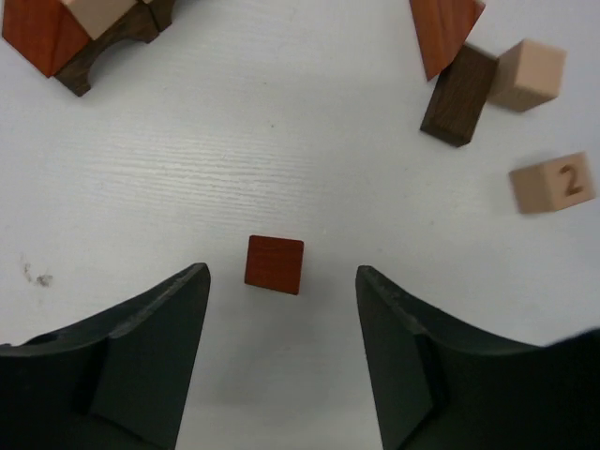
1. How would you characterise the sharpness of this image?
Somewhat soft and slightly blurry
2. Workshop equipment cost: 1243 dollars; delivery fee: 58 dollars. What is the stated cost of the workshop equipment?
1243 dollars
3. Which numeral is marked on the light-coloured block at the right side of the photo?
The numeral 2
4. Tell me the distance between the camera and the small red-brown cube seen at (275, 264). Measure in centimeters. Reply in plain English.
The small red-brown cube seen at (275, 264) appears at a camera distance of 21 centimetres.
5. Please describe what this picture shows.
Two dark gripper fingers are positioned on either side of a small reddish-brown block on a pale surface, with several other wooden blocks near the top and right.
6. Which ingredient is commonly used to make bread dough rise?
Yeast
